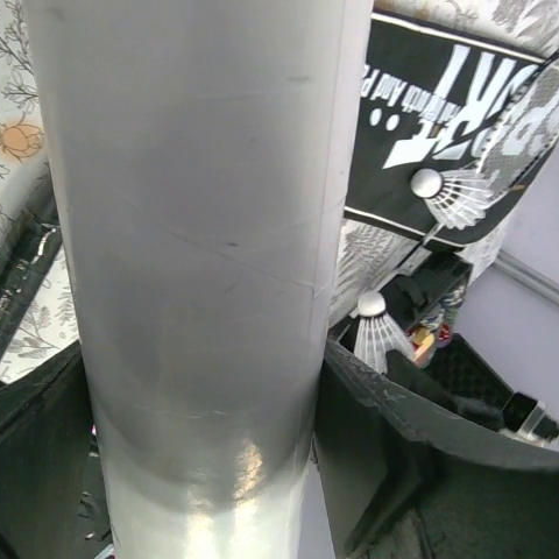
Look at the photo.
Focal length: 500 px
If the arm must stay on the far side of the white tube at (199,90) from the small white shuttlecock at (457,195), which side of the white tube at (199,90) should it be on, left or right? left
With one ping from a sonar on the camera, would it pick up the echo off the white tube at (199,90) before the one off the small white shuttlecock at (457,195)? yes
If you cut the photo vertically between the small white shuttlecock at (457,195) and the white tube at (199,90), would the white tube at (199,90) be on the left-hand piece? yes
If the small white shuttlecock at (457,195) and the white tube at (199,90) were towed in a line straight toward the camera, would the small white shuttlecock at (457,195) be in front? no
